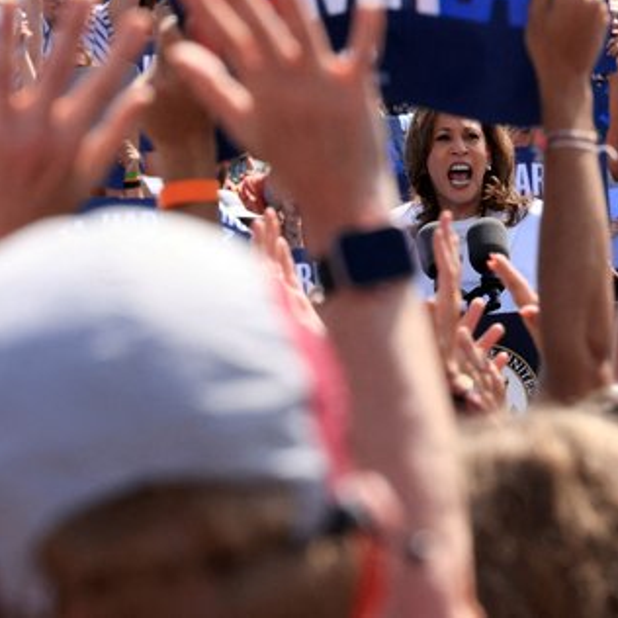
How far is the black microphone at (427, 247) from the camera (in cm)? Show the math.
Edge pixels: (429, 221), (430, 280)
Physical size across the line of sight: about 15.4 cm
Apparent size = sqrt((430 - 429)^2 + (280 - 221)^2) = 59 px
Focal length: about 4700 px
Distance = focal length * physical size / apparent size = 4700 * 15.4 / 59 = 1226.8 cm
